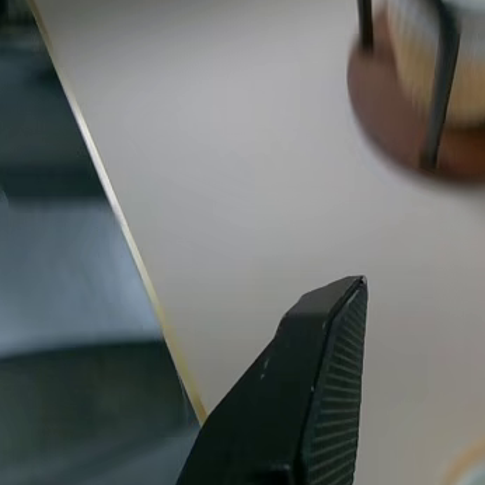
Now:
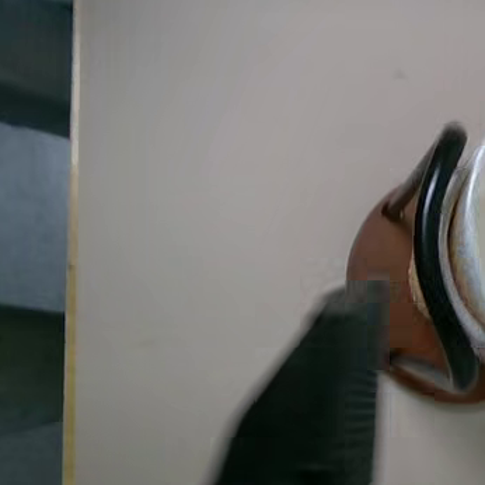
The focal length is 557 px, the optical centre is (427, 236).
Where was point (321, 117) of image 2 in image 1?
[280, 3]
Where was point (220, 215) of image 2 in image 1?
[232, 118]
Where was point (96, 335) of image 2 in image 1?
[175, 255]
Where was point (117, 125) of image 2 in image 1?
[117, 82]
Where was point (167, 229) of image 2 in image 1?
[194, 147]
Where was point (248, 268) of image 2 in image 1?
[275, 151]
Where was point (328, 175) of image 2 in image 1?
[308, 48]
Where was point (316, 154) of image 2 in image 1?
[290, 36]
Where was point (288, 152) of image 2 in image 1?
[265, 44]
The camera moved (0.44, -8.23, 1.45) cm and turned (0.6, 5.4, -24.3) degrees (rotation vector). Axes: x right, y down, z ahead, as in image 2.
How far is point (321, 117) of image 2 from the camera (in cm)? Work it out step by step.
Match in image 1: (280, 3)
Lens distortion: small
Corrected for the turn = (280, 3) rotated by (-0.6, -5.4, 24.3) degrees = (336, -47)
Parallax in y = -47 - 117 = -164 px
Pixels from centre = -47 - 236 = -283 px
Depth = (focal length * move down - pixels from centre * move ahead) / parallax = (557 * (-8.23) - (-283) * 1.45) / (-164) = (-4584.11 - (-410.35)) / (-164) = -4173.76 / (-164) = 25.4 cm
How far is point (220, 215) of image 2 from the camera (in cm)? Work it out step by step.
Match in image 1: (232, 118)
Lens distortion: small
Corrected for the turn = (232, 118) rotated by (-0.6, -5.4, 24.3) degrees = (241, 37)
Parallax in y = 37 - 215 = -178 px
Pixels from centre = 37 - 236 = -199 px
Depth = (focal length * move down - pixels from centre * move ahead) / parallax = (557 * (-8.23) - (-199) * 1.45) / (-178) = (-4584.11 - (-288.55)) / (-178) = -4295.56 / (-178) = 24.1 cm
